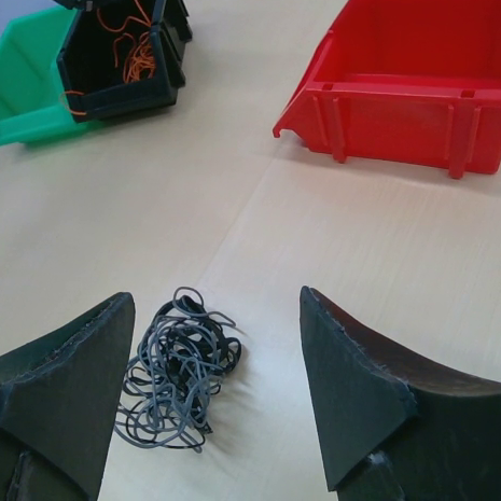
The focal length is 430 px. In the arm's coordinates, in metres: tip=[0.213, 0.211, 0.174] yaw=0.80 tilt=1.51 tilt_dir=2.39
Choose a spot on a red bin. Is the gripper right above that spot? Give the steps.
Red bin: pixel (401, 124)
Where the gripper would land: (307, 412)
Offset right in the picture ≈ 0.099 m
Offset up in the picture ≈ 0.170 m
Picture right, in the arm's axes = (cos(yaw), sin(yaw)) = (cos(0.80), sin(0.80)) = (0.697, 0.717)
Picture up, in the arm's axes = (-sin(yaw), cos(yaw)) = (-0.717, 0.697)
Move = offset right × picture right + offset up × picture up = 0.099 × (0.697, 0.717) + 0.170 × (-0.717, 0.697) = (-0.053, 0.189) m
Target = tip + move = (0.213, 0.211) + (-0.053, 0.189) = (0.160, 0.400) m
Length of the move = √((-0.053)² + 0.189²) = 0.196 m
Lined up (within 0.02 m)? 0.196 ≥ 0.02, so no
